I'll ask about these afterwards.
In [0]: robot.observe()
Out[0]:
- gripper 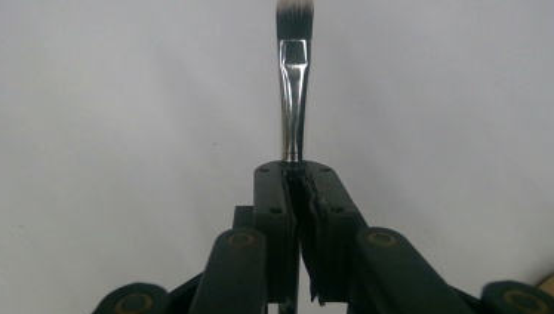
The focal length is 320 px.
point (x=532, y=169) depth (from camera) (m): 0.18
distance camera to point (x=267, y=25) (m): 0.17
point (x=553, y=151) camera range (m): 0.18
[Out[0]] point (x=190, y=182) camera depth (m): 0.17
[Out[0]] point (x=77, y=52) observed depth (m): 0.16
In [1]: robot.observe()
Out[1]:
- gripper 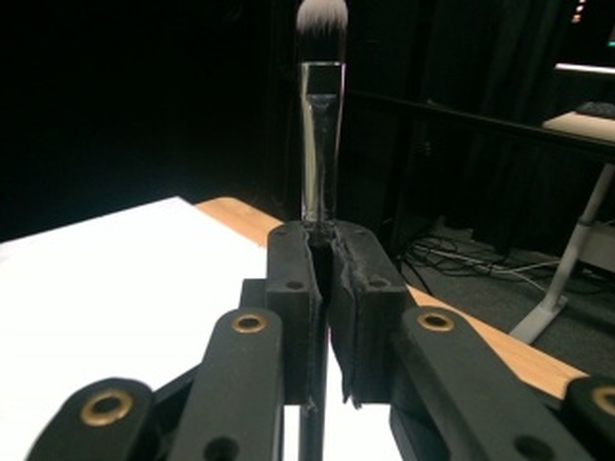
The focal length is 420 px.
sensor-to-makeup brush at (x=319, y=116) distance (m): 0.09
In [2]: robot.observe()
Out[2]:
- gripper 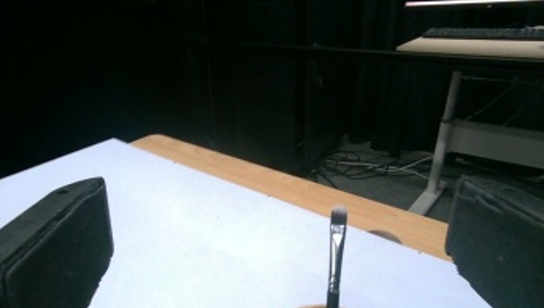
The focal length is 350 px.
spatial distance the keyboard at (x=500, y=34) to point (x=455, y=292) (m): 1.22
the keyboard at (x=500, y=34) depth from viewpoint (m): 1.24
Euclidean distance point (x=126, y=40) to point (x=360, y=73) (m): 1.31
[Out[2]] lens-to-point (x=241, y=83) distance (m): 1.71
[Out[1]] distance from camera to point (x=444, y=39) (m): 1.44
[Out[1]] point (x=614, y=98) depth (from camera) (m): 1.54
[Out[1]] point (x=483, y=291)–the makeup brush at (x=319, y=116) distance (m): 1.81
